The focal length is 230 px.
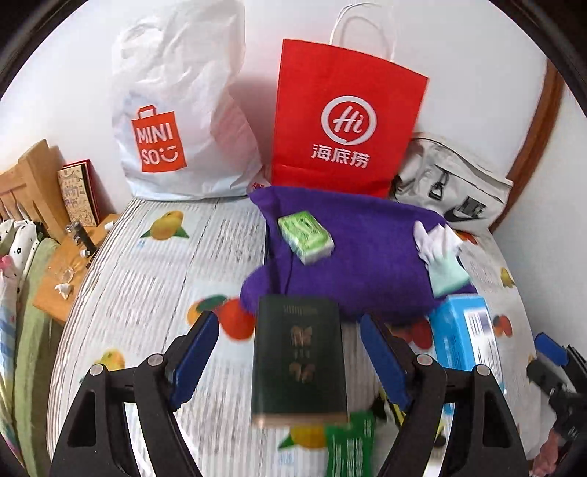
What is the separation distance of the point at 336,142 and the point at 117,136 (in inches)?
14.38

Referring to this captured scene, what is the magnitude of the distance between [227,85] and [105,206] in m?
0.629

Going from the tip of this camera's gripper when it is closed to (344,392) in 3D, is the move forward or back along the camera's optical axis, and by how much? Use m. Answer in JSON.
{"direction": "forward", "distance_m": 0.030}

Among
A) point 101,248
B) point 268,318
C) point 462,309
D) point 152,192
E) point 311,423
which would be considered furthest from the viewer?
point 152,192

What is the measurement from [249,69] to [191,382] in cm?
46.6

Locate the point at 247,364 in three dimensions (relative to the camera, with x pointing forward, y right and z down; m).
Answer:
(0.219, -0.045, 0.117)

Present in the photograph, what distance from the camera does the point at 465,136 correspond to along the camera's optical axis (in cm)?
37.8

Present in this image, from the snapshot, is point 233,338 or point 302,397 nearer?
point 302,397

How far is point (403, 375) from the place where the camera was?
6.4 centimetres

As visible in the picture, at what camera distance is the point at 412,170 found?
0.377 m

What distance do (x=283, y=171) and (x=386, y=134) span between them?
19.1 cm

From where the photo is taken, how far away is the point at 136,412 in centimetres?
15.6

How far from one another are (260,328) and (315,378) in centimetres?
6.4

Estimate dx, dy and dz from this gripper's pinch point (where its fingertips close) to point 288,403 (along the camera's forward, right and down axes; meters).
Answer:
(0.018, 0.000, 0.081)

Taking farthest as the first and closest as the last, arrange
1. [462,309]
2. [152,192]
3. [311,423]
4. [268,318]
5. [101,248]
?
1. [152,192]
2. [101,248]
3. [462,309]
4. [268,318]
5. [311,423]

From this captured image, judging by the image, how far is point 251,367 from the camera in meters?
0.218

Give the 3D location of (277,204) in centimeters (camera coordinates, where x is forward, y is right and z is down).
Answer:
(34.6, -1.9, -7.8)

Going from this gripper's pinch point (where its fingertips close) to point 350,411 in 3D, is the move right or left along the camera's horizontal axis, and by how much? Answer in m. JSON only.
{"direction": "right", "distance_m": 0.066}

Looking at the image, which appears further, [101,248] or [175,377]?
[101,248]

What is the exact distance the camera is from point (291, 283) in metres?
0.284

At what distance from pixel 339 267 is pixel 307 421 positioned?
0.686 ft

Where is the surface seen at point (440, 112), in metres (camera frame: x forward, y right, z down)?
(0.350, 0.343, -0.325)

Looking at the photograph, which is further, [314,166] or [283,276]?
[314,166]

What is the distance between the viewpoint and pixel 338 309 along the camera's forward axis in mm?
209

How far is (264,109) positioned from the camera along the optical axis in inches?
14.68

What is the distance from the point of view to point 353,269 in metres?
0.311

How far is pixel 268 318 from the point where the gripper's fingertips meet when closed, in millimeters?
69
